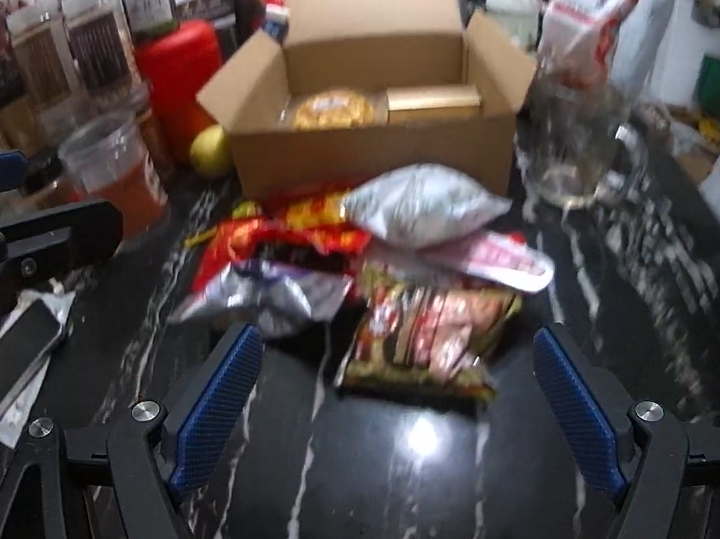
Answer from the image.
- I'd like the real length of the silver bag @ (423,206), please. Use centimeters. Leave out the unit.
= 9.4
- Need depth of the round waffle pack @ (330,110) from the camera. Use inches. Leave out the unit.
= 17.3
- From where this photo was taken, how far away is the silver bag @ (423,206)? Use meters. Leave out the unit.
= 0.252
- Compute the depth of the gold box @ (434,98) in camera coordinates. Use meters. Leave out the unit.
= 0.424
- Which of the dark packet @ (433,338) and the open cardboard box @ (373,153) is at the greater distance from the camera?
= open cardboard box
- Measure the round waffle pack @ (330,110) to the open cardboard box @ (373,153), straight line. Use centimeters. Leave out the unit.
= 15.5
